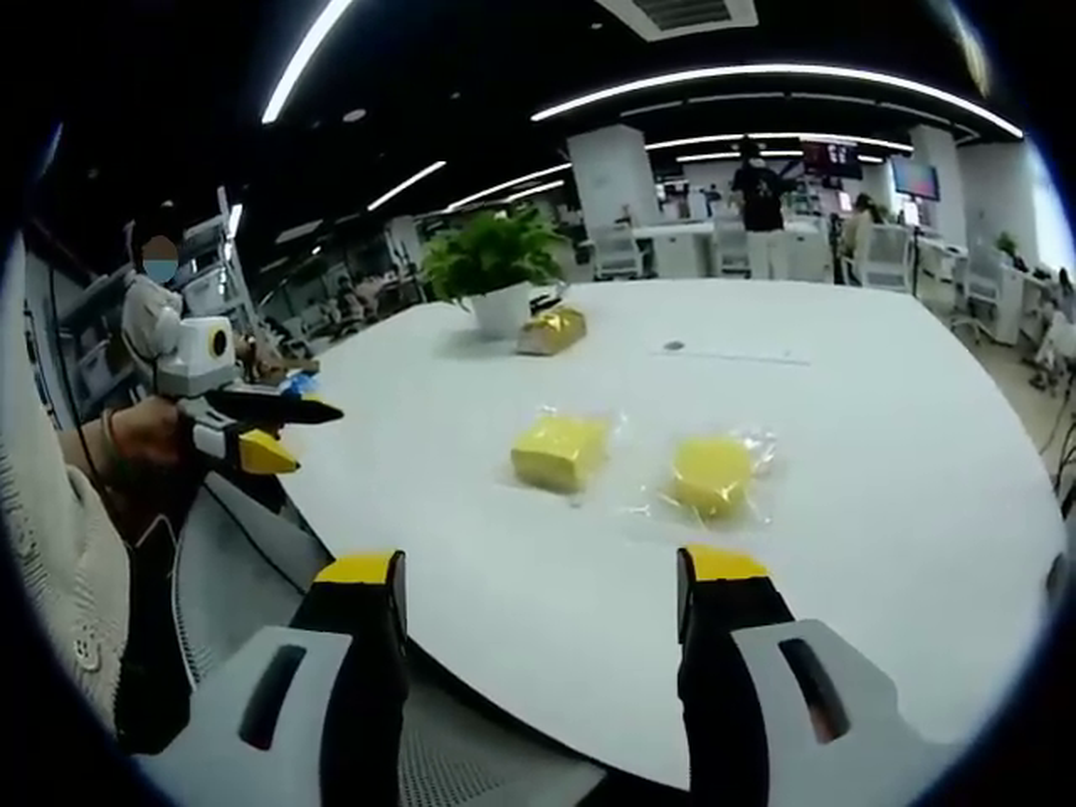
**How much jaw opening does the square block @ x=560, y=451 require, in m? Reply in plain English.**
The square block @ x=560, y=451 is approximately 0.101 m in width.

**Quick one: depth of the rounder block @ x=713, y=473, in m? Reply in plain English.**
Along the camera's viewing axis, the rounder block @ x=713, y=473 is 0.281 m out.

